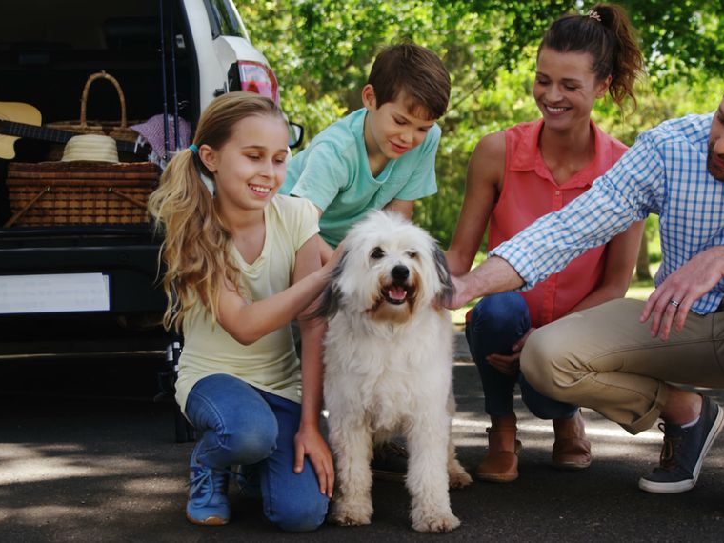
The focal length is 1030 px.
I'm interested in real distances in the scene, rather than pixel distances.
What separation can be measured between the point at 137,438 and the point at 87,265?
32.9 inches

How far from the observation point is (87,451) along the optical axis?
4.31m

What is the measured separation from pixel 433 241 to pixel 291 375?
0.77m

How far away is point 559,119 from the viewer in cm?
388

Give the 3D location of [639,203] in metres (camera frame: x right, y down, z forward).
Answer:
(0.97, -0.24, 3.59)

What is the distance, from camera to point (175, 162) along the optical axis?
347 cm

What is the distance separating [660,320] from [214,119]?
1610 millimetres

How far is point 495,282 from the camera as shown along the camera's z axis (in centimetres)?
343

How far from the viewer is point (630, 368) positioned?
3479mm

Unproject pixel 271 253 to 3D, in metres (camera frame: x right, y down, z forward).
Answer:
(-0.31, -0.06, 3.55)

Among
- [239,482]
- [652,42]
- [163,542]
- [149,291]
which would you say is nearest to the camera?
[163,542]

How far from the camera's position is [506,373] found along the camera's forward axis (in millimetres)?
3796

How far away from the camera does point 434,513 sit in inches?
123

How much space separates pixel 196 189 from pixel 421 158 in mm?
1249

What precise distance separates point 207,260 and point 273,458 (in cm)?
67

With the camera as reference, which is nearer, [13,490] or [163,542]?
[163,542]

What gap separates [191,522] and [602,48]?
7.40ft

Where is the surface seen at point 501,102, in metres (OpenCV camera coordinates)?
(2.56, -3.10, 18.85)

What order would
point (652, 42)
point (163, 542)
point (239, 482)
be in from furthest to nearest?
1. point (652, 42)
2. point (239, 482)
3. point (163, 542)

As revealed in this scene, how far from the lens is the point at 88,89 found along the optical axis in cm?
526

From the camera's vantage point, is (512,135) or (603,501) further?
(512,135)

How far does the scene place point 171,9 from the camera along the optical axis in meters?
4.85

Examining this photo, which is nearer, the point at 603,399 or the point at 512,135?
the point at 603,399
